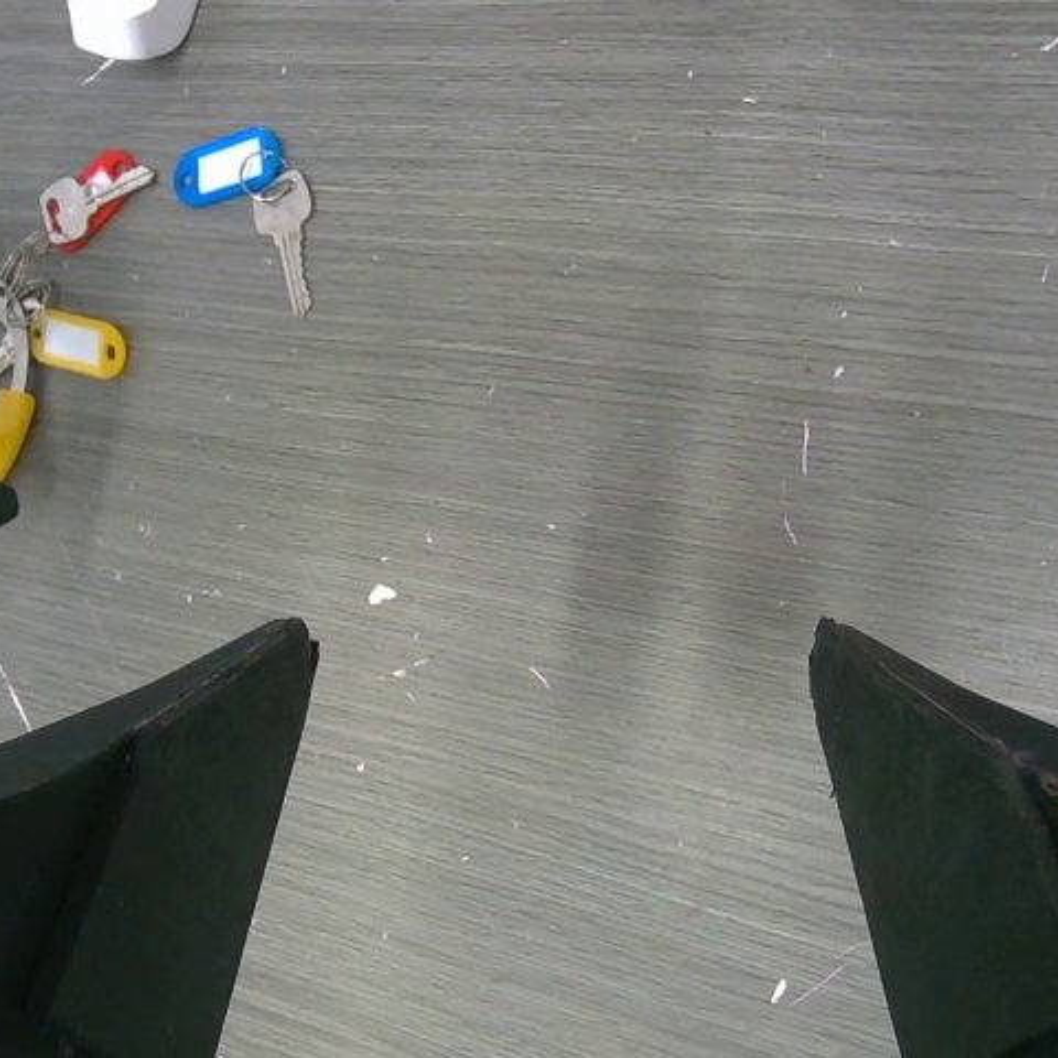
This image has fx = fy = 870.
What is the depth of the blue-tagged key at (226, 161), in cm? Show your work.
Actual span ≈ 2.2 cm
Edges: (221, 140), (235, 195)
Span in pixels = √((235 - 221)² + (195 - 140)²) = 57 px
Distance = focal length × actual span / span in pixels = 870 × 2.2 / 57 = 33.6 cm
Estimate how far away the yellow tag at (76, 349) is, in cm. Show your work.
Actual span ≈ 2.2 cm
Edges: (72, 372), (84, 318)
Span in pixels = √((84 - 72)² + (372 - 318)²) = 55 px
Distance = focal length × actual span / span in pixels = 870 × 2.2 / 55 = 34.8 cm
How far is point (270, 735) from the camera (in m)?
0.131
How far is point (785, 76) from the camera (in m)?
0.267
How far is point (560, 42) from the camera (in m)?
0.287
